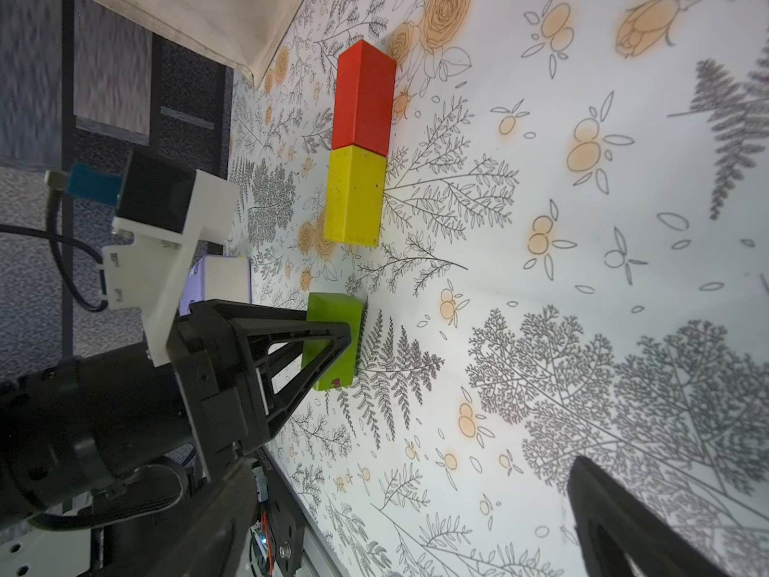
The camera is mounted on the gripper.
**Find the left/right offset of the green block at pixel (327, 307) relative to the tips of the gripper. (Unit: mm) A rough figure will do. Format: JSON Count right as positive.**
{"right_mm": -56}

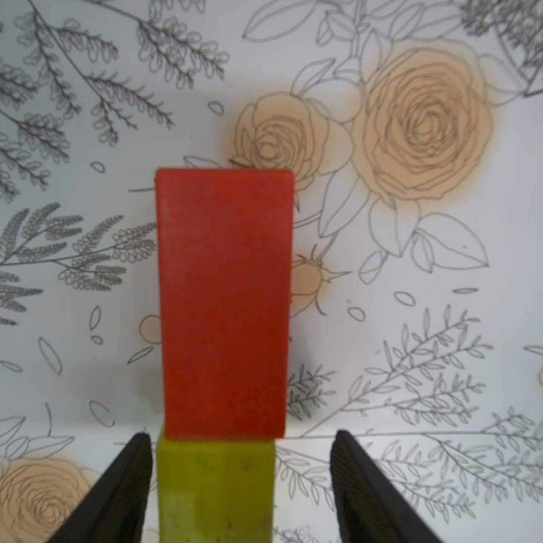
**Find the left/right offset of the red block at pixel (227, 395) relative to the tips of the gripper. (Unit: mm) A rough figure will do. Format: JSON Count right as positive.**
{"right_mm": -2}

